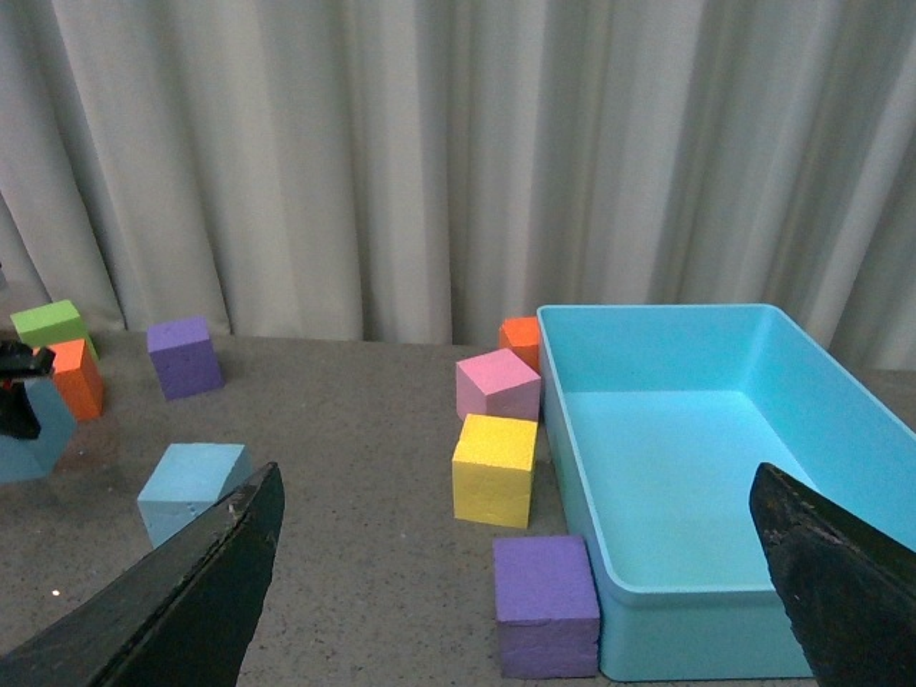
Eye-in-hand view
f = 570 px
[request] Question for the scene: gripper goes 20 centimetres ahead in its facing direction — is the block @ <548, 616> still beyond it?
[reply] no
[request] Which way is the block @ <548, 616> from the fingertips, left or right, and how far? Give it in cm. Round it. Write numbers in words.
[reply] four centimetres right
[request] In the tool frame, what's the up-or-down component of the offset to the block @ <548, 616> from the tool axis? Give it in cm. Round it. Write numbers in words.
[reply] twenty-two centimetres down
